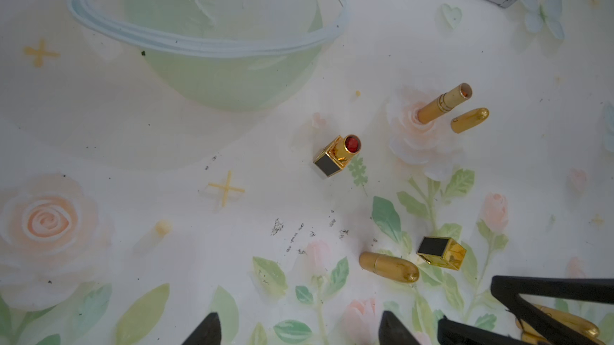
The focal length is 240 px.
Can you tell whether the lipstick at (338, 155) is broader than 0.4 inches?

Yes

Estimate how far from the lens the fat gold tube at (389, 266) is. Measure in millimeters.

Maybe 205 millimeters.

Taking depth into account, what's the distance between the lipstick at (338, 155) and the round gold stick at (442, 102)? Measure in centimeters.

Straight line: 14.3 centimeters.

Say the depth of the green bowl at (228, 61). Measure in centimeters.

About 24.4 centimeters.

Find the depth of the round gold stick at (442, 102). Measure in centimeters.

Approximately 26.0 centimeters.

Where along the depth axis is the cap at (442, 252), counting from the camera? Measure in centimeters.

The cap at (442, 252) sits about 24.0 centimeters away.

